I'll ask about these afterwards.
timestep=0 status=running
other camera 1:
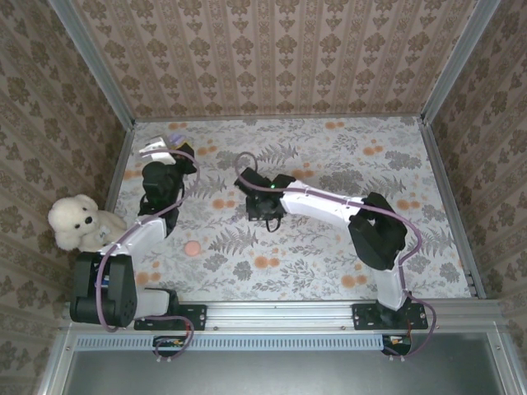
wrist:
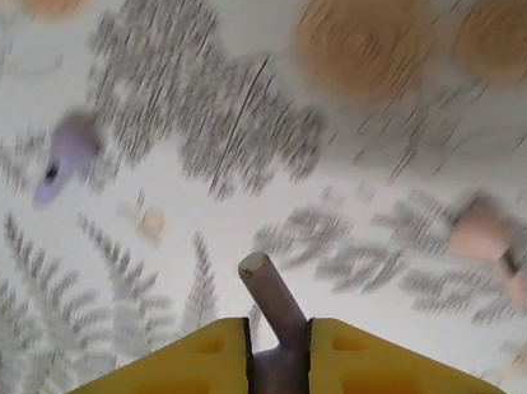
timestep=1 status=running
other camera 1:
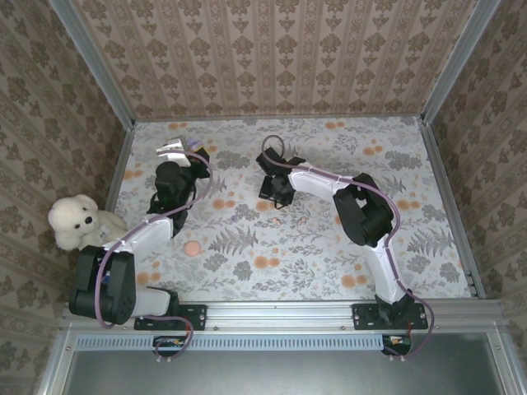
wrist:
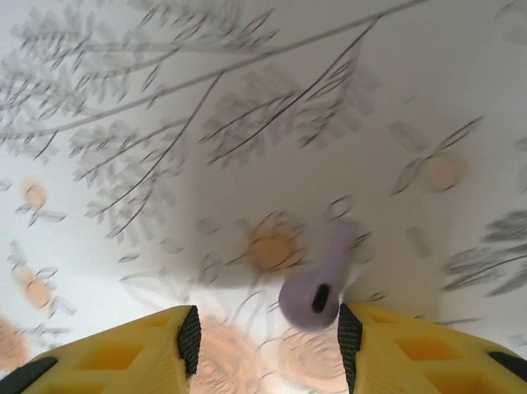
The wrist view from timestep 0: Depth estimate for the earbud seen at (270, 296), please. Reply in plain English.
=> The distance from the camera to the earbud seen at (270, 296) is 92mm.
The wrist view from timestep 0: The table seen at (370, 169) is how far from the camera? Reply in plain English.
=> Measured from the camera, the table seen at (370, 169) is 154mm away.
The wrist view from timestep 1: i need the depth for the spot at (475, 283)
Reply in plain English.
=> The distance from the camera to the spot at (475, 283) is 81mm.
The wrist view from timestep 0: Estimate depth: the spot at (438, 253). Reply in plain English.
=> The spot at (438, 253) appears at a camera distance of 155mm.
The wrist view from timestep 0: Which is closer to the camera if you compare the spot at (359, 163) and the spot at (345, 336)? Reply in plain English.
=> Checking the spot at (359, 163) against the spot at (345, 336), the one with less depth is the spot at (345, 336).
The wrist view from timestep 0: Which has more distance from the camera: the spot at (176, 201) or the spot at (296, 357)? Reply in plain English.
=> Comparing the spot at (296, 357) with the spot at (176, 201), the object at greater depth is the spot at (176, 201).
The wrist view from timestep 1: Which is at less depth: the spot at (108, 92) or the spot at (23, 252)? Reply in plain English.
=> Of the spot at (23, 252) and the spot at (108, 92), the one nearer the lens is the spot at (108, 92).
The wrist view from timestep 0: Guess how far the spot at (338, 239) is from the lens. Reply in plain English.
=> The distance between the lens and the spot at (338, 239) is 160mm.
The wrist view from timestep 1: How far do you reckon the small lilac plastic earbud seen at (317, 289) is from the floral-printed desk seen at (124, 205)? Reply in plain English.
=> The actual distance between the small lilac plastic earbud seen at (317, 289) and the floral-printed desk seen at (124, 205) is close to 68mm.
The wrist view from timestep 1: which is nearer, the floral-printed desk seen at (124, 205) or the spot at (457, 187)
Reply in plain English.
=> Of the floral-printed desk seen at (124, 205) and the spot at (457, 187), nearest the camera position is the spot at (457, 187).
